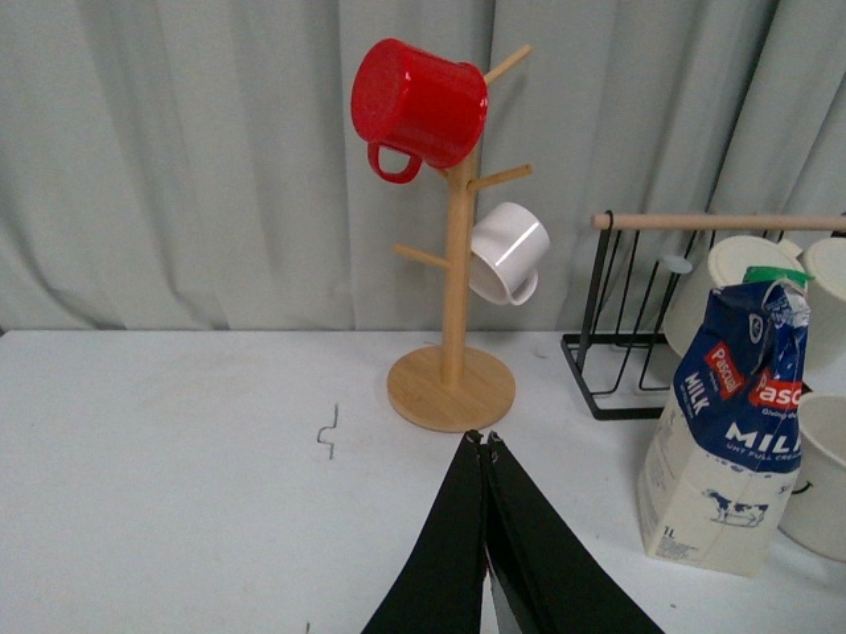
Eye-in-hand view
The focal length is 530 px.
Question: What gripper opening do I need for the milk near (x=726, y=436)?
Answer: 9 cm.

